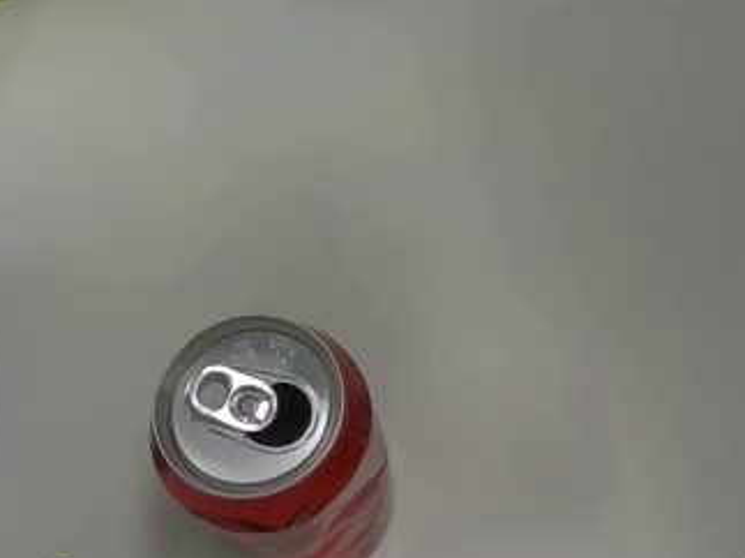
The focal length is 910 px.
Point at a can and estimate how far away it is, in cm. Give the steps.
Position in the image: (280, 439)
Edges: (217, 527), (349, 355)
Span in the image = sqrt((349 - 217)^2 + (527 - 355)^2) = 217 px
True span ≈ 6.2 cm
Distance = focal length * true span / span in the image = 910 * 6.2 / 217 = 26.0 cm
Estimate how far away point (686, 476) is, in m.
0.37
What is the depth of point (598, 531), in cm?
36.3
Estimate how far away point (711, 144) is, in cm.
43.6
